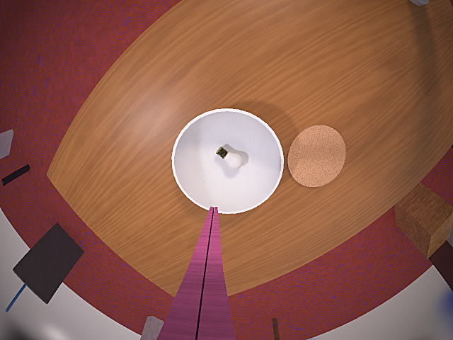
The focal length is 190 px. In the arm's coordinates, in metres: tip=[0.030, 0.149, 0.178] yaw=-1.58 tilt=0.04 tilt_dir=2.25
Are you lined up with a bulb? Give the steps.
Bulb: pixel (230, 159)
Going straight down, the gripper lands at: (223, 159)
Error right in the picture ≈ 0.009 m
Error up in the picture ≈ 0.002 m
Picture right, in the arm's axes = (cos(yaw), sin(yaw)) = (cos(-1.58), sin(-1.58)) = (-0.009, -1.000)
Picture up, in the arm's axes = (-sin(yaw), cos(yaw)) = (1.000, -0.009)
Move = error right × picture right + error up × picture up = 0.009 × (-0.009, -1.000) + 0.002 × (1.000, -0.009) = (0.002, -0.009) m
Target = tip + move = (0.030, 0.149) + (0.002, -0.009) = (0.032, 0.140) m
Length of the move = √(0.002² + (-0.009)²) = 0.009 m
Lined up (within 0.02 m)? 0.009 < 0.02, so yes
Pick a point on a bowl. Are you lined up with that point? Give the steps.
Bowl: pixel (210, 168)
Going straight down, the gripper lands at: (223, 159)
Error right in the picture ≈ -0.019 m
Error up in the picture ≈ -0.019 m
Picture right, in the arm's axes = (cos(yaw), sin(yaw)) = (cos(-1.58), sin(-1.58)) = (-0.009, -1.000)
Picture up, in the arm's axes = (-sin(yaw), cos(yaw)) = (1.000, -0.009)
Move = error right × picture right + error up × picture up = -0.019 × (-0.009, -1.000) + (-0.019) × (1.000, -0.009) = (-0.019, 0.019) m
Target = tip + move = (0.030, 0.149) + (-0.019, 0.019) = (0.011, 0.168) m
Length of the move = √((-0.019)² + 0.019²) = 0.027 m
Lined up (within 0.02 m)? 0.027 ≥ 0.02, so no
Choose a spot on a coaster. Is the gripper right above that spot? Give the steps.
Coaster: pixel (316, 156)
Going straight down, the gripper lands at: (223, 159)
Error right in the picture ≈ 0.133 m
Error up in the picture ≈ 0.003 m
Picture right, in the arm's axes = (cos(yaw), sin(yaw)) = (cos(-1.58), sin(-1.58)) = (-0.009, -1.000)
Picture up, in the arm's axes = (-sin(yaw), cos(yaw)) = (1.000, -0.009)
Move = error right × picture right + error up × picture up = 0.133 × (-0.009, -1.000) + 0.003 × (1.000, -0.009) = (0.002, -0.133) m
Target = tip + move = (0.030, 0.149) + (0.002, -0.133) = (0.032, 0.016) m
Length of the move = √(0.002² + (-0.133)²) = 0.133 m
Lined up (within 0.02 m)? 0.133 ≥ 0.02, so no
